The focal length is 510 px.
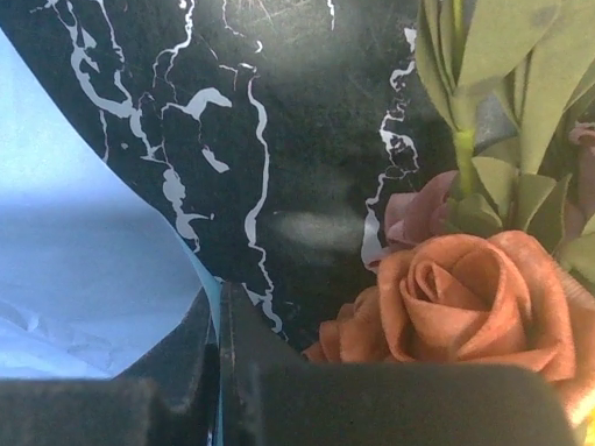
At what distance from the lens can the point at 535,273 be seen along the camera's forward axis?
0.407ft

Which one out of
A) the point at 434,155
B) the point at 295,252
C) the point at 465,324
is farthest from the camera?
the point at 295,252

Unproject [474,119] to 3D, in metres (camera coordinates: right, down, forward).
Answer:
(0.047, -0.028, 0.145)

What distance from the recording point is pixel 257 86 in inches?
6.42

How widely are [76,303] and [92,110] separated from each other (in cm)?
8.5

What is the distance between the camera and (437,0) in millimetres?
147

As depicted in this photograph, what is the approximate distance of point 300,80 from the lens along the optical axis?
161mm

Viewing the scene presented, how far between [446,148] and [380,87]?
0.03 meters

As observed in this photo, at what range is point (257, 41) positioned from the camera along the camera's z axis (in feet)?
0.51

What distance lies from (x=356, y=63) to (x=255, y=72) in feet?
0.10

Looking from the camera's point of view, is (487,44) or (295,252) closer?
(487,44)

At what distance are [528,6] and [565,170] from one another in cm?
4.3

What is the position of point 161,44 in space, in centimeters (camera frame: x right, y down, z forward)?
(-4.4, -5.8, 15.9)

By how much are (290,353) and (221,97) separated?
102mm

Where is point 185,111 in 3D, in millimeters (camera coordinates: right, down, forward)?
(-38, -38, 168)

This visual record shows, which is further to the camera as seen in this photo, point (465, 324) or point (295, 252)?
point (295, 252)

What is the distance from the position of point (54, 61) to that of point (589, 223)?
0.17 m

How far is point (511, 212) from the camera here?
14.2 cm

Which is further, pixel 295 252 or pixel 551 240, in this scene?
pixel 295 252

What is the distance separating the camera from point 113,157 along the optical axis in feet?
0.58

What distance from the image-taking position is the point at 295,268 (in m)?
0.19

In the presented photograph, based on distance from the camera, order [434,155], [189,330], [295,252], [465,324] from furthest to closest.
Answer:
1. [295,252]
2. [434,155]
3. [465,324]
4. [189,330]

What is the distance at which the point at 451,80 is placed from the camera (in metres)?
0.14
